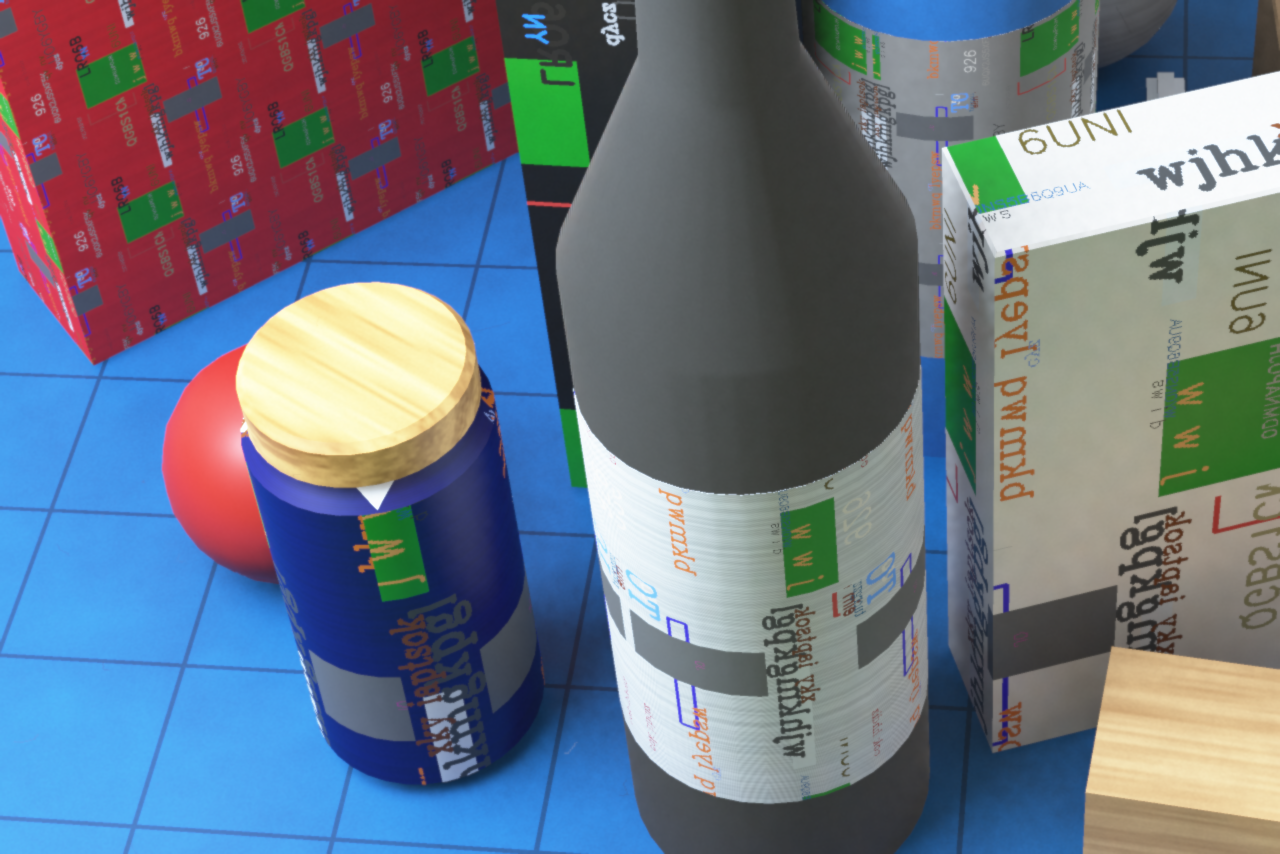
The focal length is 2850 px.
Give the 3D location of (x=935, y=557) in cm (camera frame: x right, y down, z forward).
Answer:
(8.1, 3.6, 77.7)

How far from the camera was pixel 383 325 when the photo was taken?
0.670 meters

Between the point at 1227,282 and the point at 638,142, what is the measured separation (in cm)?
14.6

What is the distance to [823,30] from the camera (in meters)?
0.714

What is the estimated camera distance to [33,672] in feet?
2.549

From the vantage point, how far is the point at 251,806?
29.11 inches

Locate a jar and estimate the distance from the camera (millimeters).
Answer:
[392,530], 661 millimeters

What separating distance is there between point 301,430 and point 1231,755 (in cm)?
22.9

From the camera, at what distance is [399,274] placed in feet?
2.864

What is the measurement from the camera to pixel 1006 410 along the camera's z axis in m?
0.638

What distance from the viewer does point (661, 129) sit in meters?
0.555

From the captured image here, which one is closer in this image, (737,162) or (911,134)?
(737,162)

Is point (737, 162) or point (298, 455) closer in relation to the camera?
point (737, 162)

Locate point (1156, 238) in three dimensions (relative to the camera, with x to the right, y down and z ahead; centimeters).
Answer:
(11.1, -4.0, 61.0)

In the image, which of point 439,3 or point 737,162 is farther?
point 439,3

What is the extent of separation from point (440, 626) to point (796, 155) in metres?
0.185

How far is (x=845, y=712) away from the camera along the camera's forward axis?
65.8cm

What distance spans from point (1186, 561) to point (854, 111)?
14.0cm
